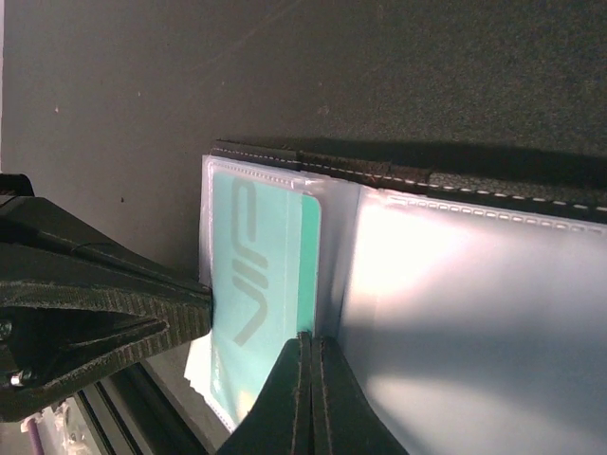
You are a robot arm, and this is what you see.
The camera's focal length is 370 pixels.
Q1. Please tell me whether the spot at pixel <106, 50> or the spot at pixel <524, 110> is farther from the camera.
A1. The spot at pixel <106, 50>

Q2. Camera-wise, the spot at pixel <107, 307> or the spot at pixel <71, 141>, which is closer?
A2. The spot at pixel <107, 307>

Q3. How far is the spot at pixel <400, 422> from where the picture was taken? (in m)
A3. About 0.087 meters

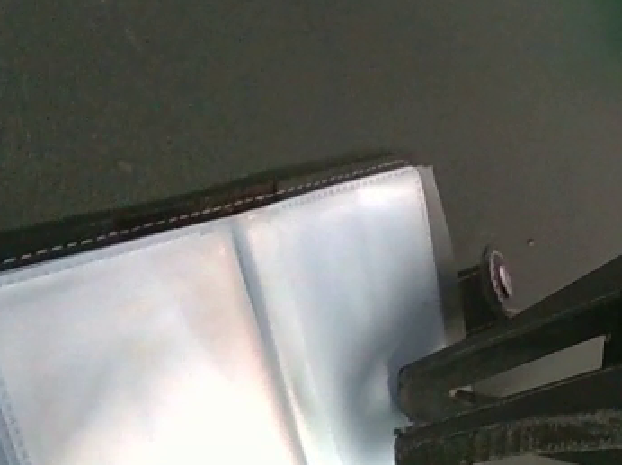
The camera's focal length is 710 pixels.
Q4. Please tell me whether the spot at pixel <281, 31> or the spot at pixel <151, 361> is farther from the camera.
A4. The spot at pixel <281, 31>

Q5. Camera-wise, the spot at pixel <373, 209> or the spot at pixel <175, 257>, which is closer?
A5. The spot at pixel <175, 257>

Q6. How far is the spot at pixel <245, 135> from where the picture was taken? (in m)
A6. About 0.177 meters

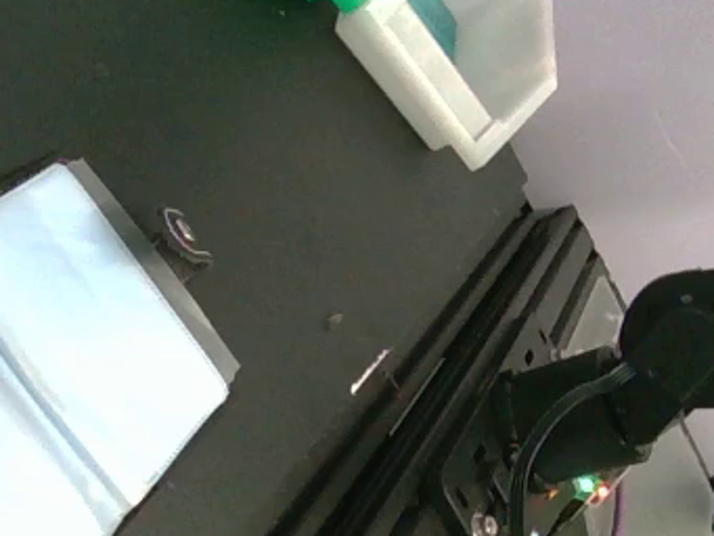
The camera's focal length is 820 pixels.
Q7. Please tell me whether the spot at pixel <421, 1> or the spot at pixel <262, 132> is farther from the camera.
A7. The spot at pixel <421, 1>

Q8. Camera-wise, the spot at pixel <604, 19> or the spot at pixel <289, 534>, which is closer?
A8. The spot at pixel <289, 534>

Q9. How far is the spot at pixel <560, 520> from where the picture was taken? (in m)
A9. About 0.477 meters

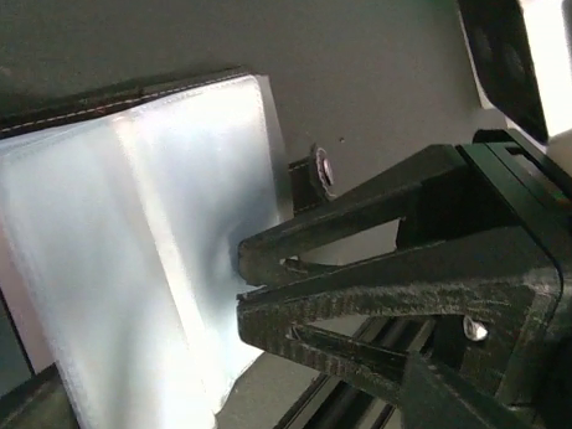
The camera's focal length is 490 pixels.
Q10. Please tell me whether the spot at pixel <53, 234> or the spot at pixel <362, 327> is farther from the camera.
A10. The spot at pixel <362, 327>

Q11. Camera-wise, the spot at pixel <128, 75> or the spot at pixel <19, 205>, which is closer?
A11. The spot at pixel <19, 205>

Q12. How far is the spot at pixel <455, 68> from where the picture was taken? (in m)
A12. About 0.388 meters

